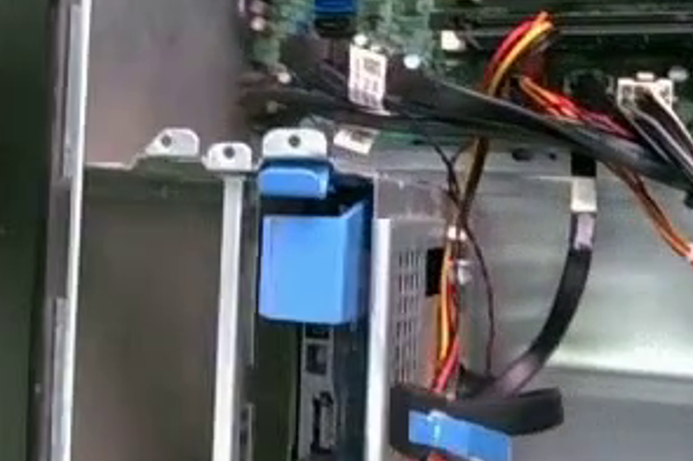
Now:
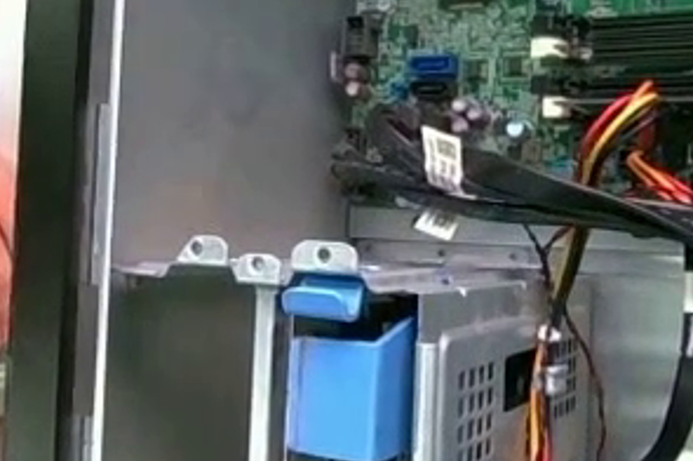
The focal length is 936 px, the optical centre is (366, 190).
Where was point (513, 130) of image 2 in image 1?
[410, 63]
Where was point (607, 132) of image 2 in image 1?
[510, 56]
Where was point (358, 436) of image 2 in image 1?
[327, 298]
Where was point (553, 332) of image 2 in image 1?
[461, 232]
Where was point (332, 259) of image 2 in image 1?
[302, 145]
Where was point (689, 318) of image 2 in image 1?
[576, 217]
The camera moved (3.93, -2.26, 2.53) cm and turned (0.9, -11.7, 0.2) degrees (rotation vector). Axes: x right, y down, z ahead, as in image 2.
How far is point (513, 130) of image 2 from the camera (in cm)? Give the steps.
Match in image 1: (410, 63)
Lens distortion: small
Corrected for the turn = (410, 63) rotated by (-0.9, 11.7, -0.2) degrees = (605, 74)
Shift in x = 605 - 513 = 92 px
Pixels from centre = 605 - 366 = 239 px
Depth = (focal length * move right - pixels from centre * move ahead) / shift = (936 * 3.93 - 239 * 2.53) / 92 = (3678.48 - 604.67) / 92 = 3073.81 / 92 = 33.4 cm
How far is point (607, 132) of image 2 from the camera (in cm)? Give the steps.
Match in image 1: (510, 56)
Lens distortion: small
Corrected for the turn = (510, 56) rotated by (-0.9, 11.7, -0.2) degrees = (714, 63)
Shift in x = 714 - 607 = 107 px
Pixels from centre = 714 - 366 = 348 px
Depth = (focal length * move right - pixels from centre * move ahead) / shift = (936 * 3.93 - 348 * 2.53) / 107 = (3678.48 - 880.44) / 107 = 2798.04 / 107 = 26.1 cm
